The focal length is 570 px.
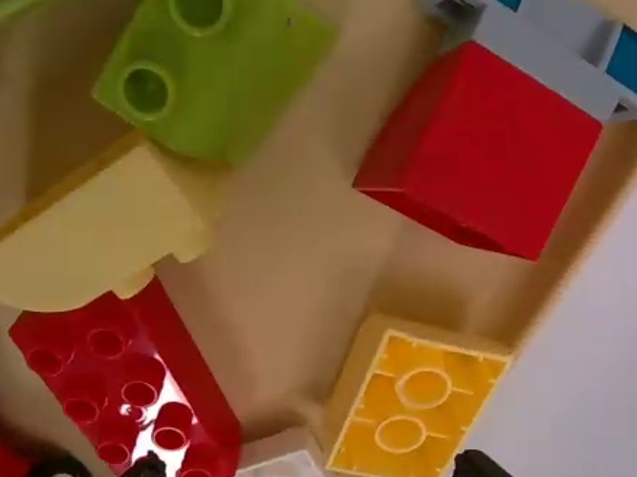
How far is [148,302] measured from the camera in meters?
0.139

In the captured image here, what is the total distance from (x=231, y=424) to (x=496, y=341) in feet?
0.265

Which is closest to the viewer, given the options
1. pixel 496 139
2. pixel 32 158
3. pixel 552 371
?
pixel 496 139

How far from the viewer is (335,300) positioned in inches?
6.05

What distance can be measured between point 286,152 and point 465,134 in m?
0.045

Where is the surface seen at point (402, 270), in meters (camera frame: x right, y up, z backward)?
(0.022, -0.009, -0.149)

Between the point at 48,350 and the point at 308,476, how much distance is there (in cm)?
8.5

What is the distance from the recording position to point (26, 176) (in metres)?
0.138

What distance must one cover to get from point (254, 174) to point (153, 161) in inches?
1.49

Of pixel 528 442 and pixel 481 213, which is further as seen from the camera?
pixel 528 442

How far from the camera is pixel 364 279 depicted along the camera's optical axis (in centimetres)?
15.0

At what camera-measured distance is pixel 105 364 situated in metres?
0.137

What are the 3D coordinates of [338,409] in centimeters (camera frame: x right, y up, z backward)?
(0.6, -4.8, -15.7)

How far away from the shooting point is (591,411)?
0.173 meters

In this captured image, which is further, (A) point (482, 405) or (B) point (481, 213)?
(A) point (482, 405)

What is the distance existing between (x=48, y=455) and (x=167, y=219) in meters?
0.119

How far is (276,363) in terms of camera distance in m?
0.163

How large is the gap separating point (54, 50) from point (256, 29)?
5.5 cm

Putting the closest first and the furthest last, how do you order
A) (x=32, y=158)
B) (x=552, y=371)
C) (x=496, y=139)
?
1. (x=496, y=139)
2. (x=32, y=158)
3. (x=552, y=371)

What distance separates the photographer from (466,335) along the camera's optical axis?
0.145m

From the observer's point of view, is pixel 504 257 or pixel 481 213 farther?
pixel 504 257

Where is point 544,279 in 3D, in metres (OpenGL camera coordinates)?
(0.057, -0.010, -0.144)

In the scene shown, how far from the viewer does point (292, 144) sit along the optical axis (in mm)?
135
